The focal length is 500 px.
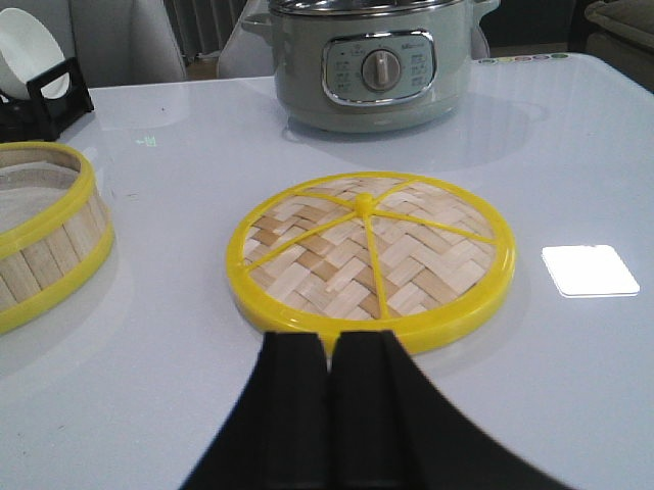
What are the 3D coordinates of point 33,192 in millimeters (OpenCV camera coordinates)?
(-274, -39, 479)

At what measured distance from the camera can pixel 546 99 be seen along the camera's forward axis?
656 mm

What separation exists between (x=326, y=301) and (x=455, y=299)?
0.269 ft

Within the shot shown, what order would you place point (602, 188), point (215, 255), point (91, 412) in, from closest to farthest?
point (91, 412) < point (215, 255) < point (602, 188)

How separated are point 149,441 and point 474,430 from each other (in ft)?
0.83

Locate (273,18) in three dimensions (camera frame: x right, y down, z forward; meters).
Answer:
(-0.057, -0.242, 0.571)

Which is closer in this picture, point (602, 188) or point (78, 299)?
point (78, 299)

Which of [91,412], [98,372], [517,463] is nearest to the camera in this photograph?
[517,463]

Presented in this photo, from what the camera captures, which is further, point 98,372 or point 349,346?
point 98,372

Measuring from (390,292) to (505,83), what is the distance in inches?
20.38

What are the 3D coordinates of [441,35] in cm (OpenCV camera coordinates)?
(12.5, -20.9, 53.4)

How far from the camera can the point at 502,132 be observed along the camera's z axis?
58.4 centimetres

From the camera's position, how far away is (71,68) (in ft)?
2.35

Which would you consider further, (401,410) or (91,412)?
(91,412)

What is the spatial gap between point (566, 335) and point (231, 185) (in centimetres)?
34.6

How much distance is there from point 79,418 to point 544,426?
26.1 centimetres

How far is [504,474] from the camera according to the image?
65mm

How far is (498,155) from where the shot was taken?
53.5 cm

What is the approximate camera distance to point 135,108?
762 millimetres

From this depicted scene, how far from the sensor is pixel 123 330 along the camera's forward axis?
0.36m

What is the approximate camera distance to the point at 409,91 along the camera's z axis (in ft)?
1.77

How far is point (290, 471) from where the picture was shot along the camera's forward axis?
6.9 cm

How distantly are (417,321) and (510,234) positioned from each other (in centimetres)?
12.1
